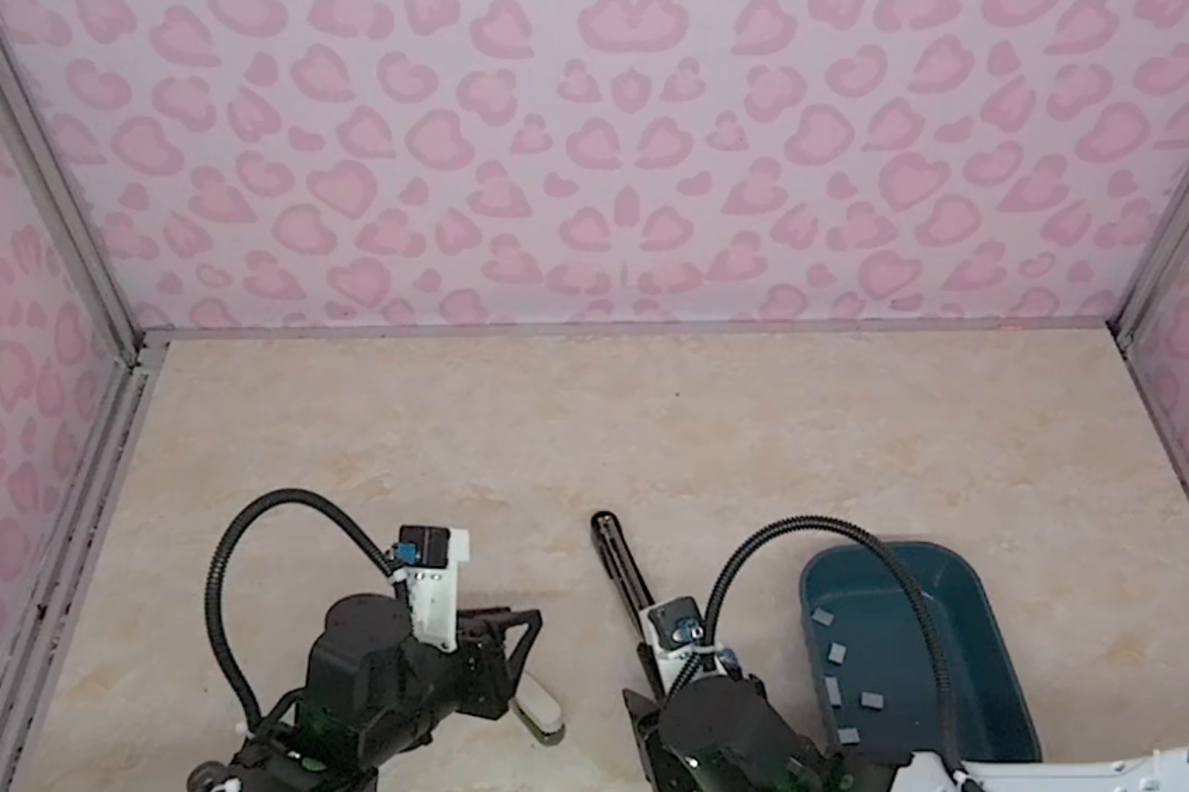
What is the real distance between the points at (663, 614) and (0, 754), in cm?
63.8
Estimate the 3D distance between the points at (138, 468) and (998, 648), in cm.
87.2
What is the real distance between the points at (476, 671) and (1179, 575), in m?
0.713
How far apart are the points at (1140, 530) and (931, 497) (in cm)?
20.5
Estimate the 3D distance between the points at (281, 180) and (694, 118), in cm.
43.6
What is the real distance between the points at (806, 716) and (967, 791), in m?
0.376
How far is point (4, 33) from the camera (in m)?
0.976
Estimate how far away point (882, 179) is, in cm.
111.8
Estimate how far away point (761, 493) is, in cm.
108.9
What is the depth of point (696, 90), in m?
1.042
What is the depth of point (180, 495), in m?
1.095
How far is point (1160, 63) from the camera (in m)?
1.015
